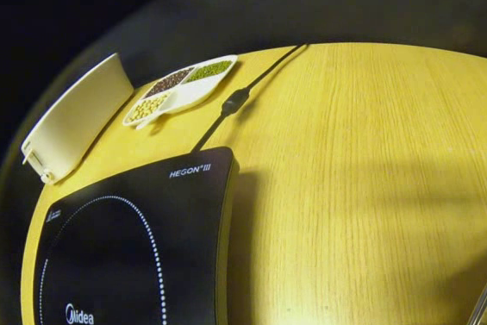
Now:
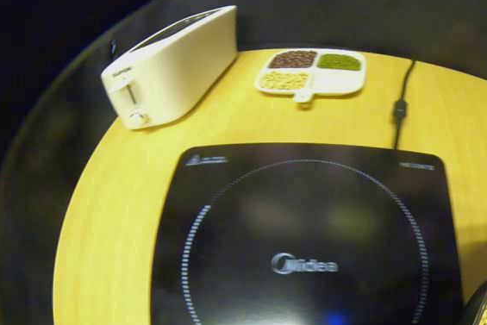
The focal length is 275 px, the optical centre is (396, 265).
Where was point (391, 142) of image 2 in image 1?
[223, 143]
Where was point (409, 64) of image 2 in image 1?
[290, 50]
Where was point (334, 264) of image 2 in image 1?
[90, 318]
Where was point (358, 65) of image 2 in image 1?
[224, 68]
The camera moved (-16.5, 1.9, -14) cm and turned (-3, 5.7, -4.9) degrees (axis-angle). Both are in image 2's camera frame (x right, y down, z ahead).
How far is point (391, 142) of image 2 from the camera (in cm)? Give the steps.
In image 1: (223, 143)
Lens distortion: too large to triangulate
Estimated depth ≈ 31.4 cm
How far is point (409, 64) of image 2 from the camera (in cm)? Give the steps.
In image 1: (290, 50)
Lens distortion: too large to triangulate
Estimated depth ≈ 36.6 cm
